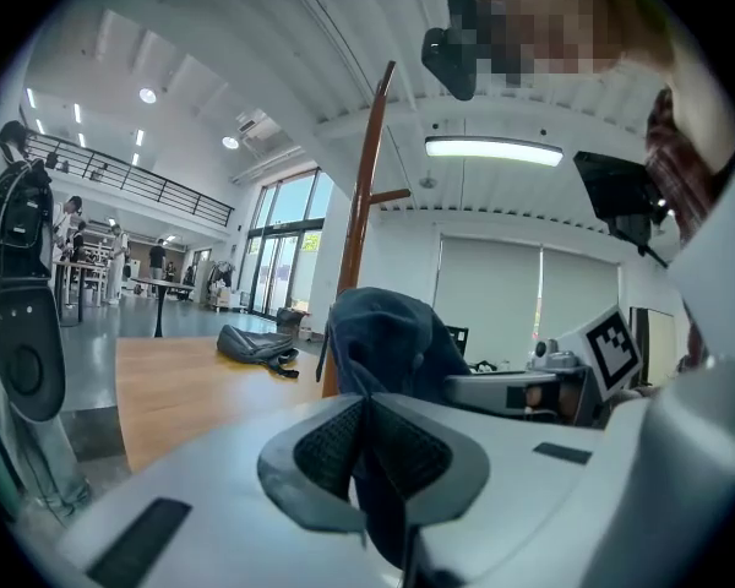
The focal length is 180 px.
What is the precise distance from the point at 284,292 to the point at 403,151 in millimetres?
3995

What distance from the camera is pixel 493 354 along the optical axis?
2577 millimetres

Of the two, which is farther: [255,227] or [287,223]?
[255,227]

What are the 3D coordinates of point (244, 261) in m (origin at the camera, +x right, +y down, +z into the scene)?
(-3.965, -1.078, 5.288)

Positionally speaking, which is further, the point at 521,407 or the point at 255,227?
the point at 255,227

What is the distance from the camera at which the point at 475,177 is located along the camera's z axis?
1.91m

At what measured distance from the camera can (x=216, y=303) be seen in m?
4.29

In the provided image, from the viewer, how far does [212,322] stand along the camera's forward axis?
3.09 metres

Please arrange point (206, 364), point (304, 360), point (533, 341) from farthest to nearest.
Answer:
point (533, 341) → point (304, 360) → point (206, 364)

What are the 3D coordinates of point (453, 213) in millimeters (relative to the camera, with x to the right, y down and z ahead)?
(1442, -1352, 2815)

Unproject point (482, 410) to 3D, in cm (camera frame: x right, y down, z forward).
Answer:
(10.1, 10.2, 13.0)

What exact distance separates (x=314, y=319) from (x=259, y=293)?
245.7cm

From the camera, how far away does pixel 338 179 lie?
2.15 m

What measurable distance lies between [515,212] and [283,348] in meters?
3.52

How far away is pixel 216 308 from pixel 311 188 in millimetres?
4222

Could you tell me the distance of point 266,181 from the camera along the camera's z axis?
5.15m

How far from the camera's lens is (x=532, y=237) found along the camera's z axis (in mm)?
2372

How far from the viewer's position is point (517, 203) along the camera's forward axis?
213.8 cm

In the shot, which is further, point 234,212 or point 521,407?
point 234,212

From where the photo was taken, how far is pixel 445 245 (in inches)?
119.27

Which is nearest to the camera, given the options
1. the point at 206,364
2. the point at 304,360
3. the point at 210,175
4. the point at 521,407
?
the point at 521,407

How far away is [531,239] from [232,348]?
3.88 metres

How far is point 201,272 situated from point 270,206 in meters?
3.39
